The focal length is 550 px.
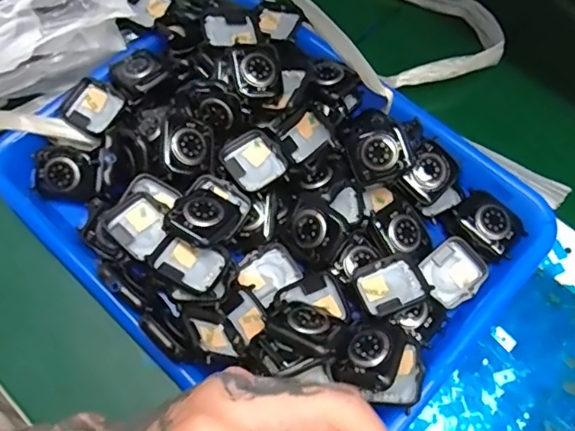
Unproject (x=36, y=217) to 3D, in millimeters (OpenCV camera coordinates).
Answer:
(-168, 1, 379)

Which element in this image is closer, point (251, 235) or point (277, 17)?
point (251, 235)

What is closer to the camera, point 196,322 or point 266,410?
point 266,410

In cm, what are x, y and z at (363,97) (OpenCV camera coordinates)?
(5.6, -8.7, 40.3)

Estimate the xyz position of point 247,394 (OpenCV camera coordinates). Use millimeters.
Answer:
(-15, 66, 202)

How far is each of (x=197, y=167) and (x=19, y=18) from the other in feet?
0.514

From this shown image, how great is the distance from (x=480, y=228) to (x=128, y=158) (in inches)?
9.49

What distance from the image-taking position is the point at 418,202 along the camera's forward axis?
37.7 centimetres

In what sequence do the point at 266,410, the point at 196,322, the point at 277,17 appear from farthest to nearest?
1. the point at 277,17
2. the point at 196,322
3. the point at 266,410

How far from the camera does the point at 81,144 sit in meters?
0.400

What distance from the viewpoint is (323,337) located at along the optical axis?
0.318 meters

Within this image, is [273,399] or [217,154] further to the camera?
[217,154]

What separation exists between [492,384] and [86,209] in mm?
299

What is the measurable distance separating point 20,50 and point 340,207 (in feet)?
0.805

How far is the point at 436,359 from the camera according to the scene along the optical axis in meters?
0.324

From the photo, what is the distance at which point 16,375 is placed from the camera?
382mm

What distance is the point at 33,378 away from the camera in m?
0.385

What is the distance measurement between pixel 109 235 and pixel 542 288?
292mm

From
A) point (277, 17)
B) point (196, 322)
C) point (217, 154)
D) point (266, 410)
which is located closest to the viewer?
point (266, 410)

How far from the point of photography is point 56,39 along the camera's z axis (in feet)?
1.299

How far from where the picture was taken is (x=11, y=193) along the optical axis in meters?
0.393

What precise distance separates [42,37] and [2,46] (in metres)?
0.026

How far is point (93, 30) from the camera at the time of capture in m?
0.408
